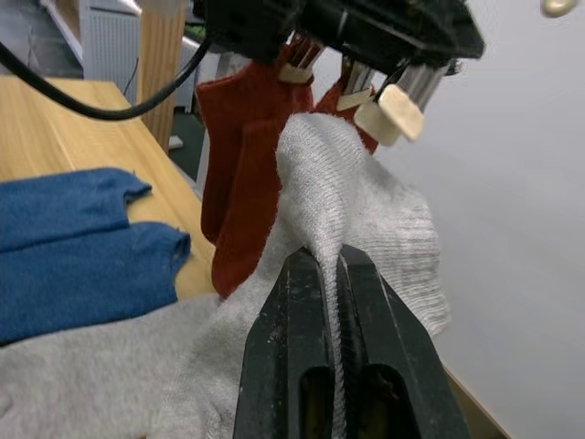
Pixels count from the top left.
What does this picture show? A black gripper pinches a grey knitted sock near a black hanger with clips, with reddish-brown socks hanging behind and blue ones lying on a wooden surface.
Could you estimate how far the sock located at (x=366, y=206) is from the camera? about 5 inches
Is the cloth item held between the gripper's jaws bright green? No, it's grey.
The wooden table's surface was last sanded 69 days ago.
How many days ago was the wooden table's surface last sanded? It was last sanded 69 days ago.
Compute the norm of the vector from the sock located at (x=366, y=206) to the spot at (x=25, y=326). about 9 inches
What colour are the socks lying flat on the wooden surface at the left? They are blue.
